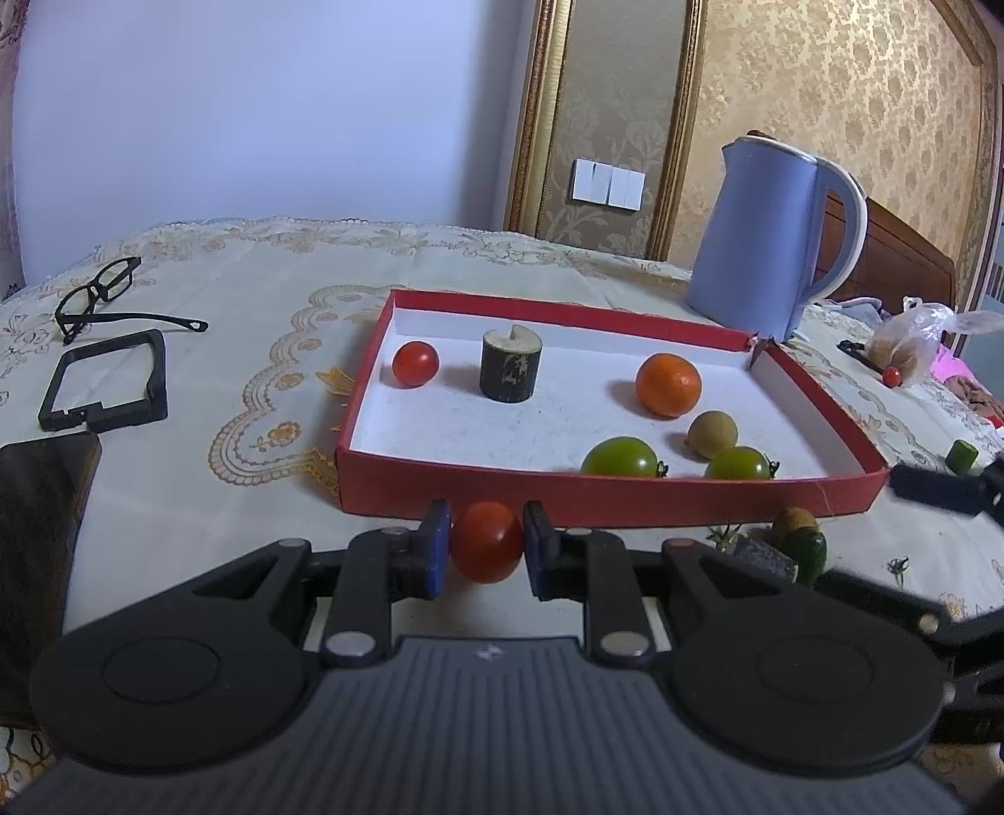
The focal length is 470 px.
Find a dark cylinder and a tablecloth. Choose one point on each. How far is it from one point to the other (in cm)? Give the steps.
Dark cylinder: pixel (510, 365), depth ~ 26.2 cm
Tablecloth: pixel (251, 301), depth ~ 36.5 cm
Gap across the image ~ 22.8 cm
Depth gap = 36.5 - 26.2 = 10.3 cm
Straight-line distance = sqrt(gap across the image**2 + depth gap**2) = sqrt(22.8**2 + 10.3**2) = 25.0 cm
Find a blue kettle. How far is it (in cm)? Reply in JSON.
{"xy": [769, 232], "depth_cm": 42.6}
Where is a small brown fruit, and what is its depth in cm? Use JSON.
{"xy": [711, 434], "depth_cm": 24.5}
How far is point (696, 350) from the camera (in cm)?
36.3
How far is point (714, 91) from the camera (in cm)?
88.2
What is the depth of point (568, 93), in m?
0.799
